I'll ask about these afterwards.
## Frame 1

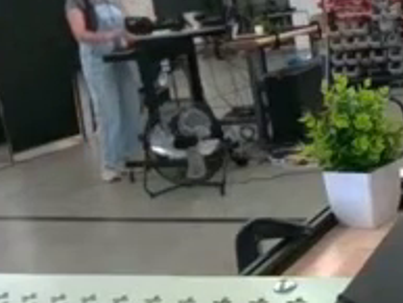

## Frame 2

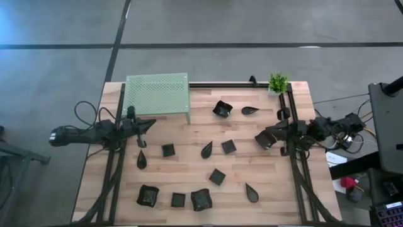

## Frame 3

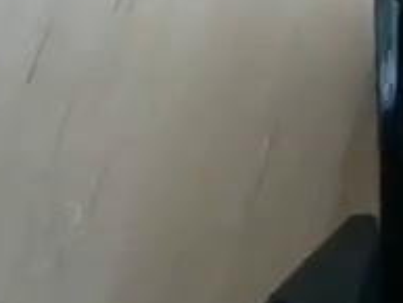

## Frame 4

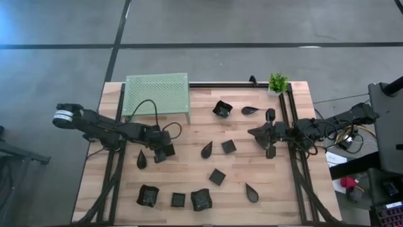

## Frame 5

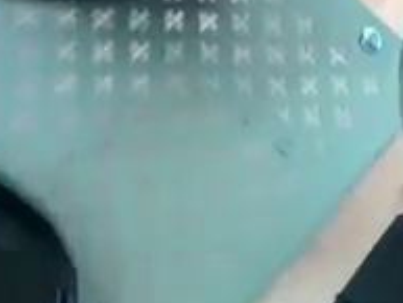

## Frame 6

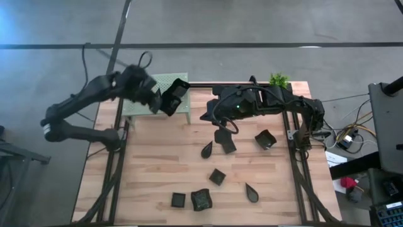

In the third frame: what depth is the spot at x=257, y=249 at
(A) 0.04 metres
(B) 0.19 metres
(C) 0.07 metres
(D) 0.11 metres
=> (D) 0.11 metres
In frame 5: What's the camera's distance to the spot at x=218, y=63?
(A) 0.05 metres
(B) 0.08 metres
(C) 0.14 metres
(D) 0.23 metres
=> (D) 0.23 metres
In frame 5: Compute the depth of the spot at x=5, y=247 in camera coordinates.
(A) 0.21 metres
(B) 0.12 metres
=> (A) 0.21 metres
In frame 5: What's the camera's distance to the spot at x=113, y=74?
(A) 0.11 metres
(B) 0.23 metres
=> (B) 0.23 metres
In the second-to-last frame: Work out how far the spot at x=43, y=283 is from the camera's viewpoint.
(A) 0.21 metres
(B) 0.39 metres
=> (A) 0.21 metres
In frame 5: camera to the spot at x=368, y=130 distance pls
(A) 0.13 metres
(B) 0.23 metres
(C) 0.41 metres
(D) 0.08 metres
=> (B) 0.23 metres
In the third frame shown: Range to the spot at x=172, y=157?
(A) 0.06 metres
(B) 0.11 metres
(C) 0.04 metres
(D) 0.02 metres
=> (B) 0.11 metres
